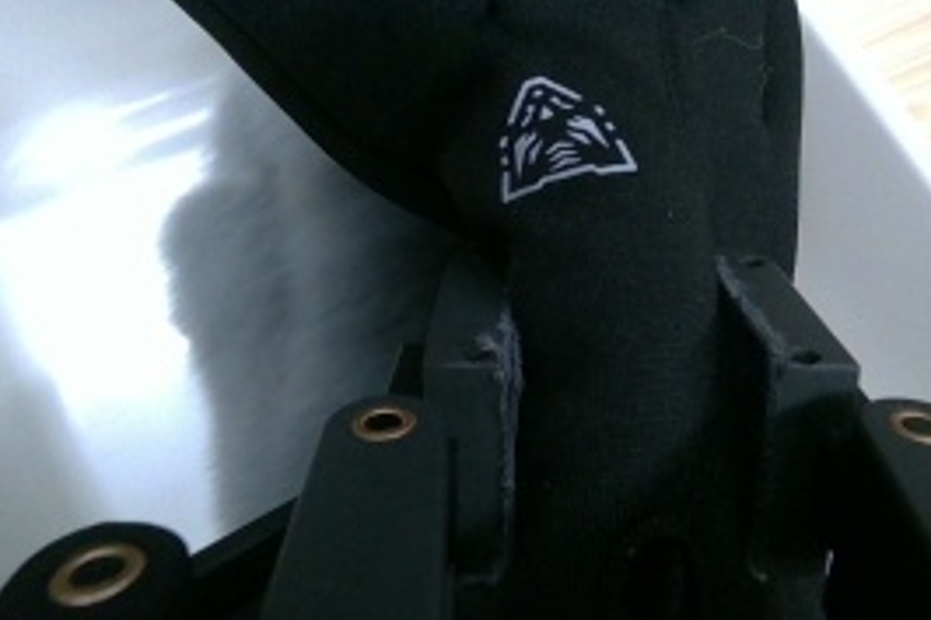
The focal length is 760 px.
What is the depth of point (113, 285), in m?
0.216
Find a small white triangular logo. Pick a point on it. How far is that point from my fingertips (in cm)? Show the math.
Where the fingertips would meet: at (604, 306), depth ≈ 11.4 cm
Small white triangular logo: at (561, 141), depth ≈ 9.2 cm
Forward = object depth − fingertip depth = 9.2 − 11.4 = -2.2 cm
Right of the fingertips ≈ -0.7 cm
Down from the fingertips ≈ -2.1 cm
Straight-line distance = √(forward² + right² + down²) = √((-2.2)² + (-0.7)² + (-2.1)²) = 3.1 cm
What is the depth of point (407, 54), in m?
0.100
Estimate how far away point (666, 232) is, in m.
0.089
